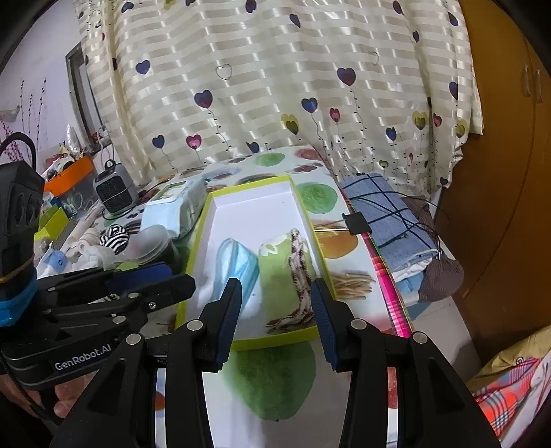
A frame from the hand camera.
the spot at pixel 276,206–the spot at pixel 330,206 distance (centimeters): 9.0
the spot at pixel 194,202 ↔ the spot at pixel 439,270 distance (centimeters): 65.2
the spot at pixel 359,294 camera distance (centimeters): 20.3
